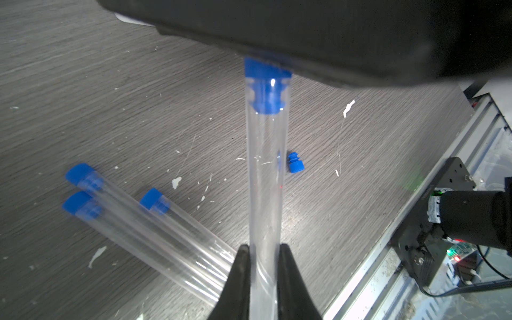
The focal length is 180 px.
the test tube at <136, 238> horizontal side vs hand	left
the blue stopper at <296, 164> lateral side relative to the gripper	right
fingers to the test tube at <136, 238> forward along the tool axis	4 centimetres
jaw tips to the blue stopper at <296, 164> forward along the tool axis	11 centimetres
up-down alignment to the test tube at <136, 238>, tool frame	down 4 centimetres
